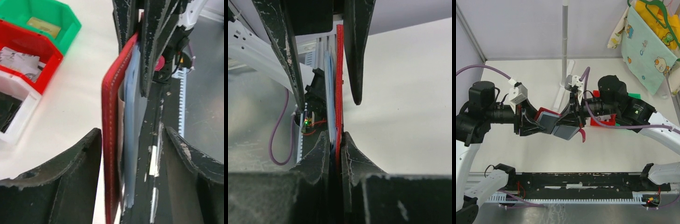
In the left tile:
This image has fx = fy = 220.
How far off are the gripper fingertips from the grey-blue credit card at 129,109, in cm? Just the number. 3.7
